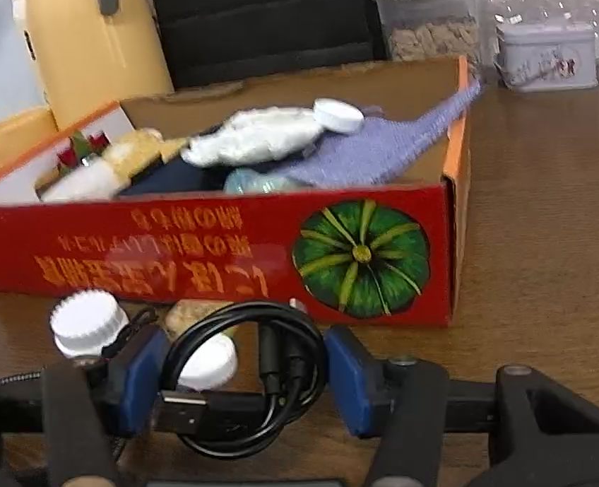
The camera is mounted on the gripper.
<question>I'm trying to tell which is farther from the camera, the spot at (242, 353) or the spot at (306, 140). Return JSON.</question>
<answer>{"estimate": "spot at (306, 140)"}</answer>
<question>In this picture, how far from the camera is the spot at (289, 374)? Use mm. Return JSON.</question>
<answer>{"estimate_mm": 142}</answer>
<question>If I'm looking through this camera, how far away is the spot at (214, 167)? Use mm. Return JSON.</question>
<answer>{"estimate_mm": 299}</answer>
